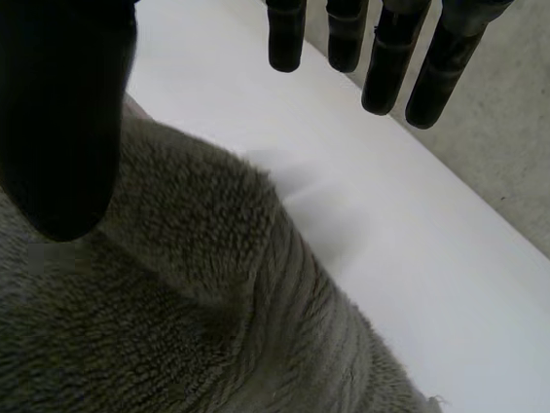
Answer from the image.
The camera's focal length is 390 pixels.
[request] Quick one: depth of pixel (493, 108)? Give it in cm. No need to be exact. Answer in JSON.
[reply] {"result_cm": 48}
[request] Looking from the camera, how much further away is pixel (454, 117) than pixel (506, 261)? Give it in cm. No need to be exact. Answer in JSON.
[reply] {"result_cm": 7}
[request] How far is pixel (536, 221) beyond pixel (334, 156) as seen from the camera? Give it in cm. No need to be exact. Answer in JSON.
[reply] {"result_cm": 9}
